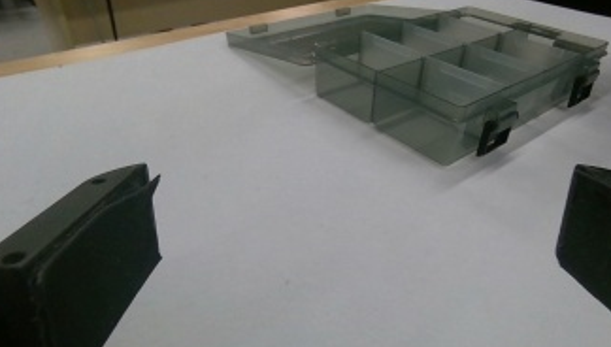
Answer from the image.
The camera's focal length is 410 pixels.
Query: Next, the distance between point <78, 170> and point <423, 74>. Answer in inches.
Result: roughly 9.1 inches
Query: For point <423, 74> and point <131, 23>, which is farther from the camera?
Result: point <131, 23>
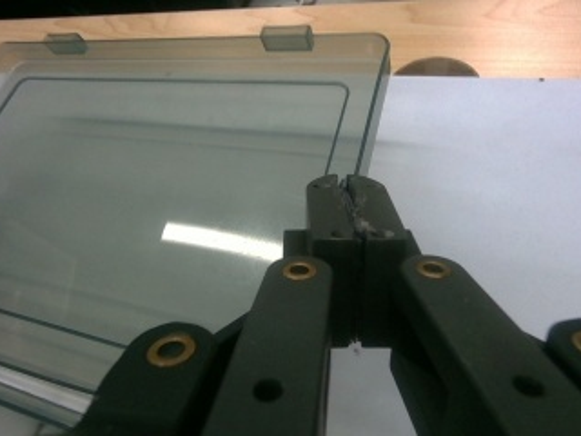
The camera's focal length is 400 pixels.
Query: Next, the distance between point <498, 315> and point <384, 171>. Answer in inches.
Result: roughly 4.5 inches
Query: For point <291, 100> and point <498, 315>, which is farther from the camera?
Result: point <291, 100>
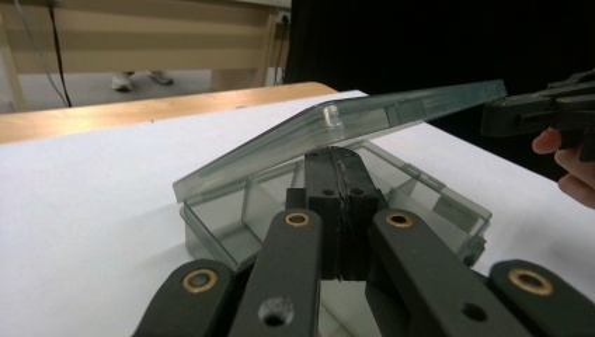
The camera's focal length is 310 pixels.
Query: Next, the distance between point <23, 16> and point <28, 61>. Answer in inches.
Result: roughly 6.2 inches
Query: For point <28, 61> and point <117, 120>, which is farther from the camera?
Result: point <28, 61>
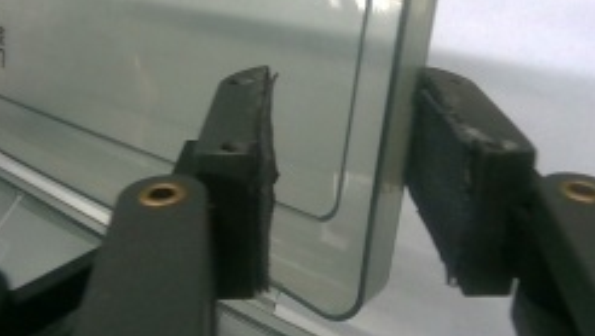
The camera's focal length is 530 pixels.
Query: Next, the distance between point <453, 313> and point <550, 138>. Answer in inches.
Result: roughly 2.1 inches
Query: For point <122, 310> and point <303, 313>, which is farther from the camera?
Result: point <303, 313>
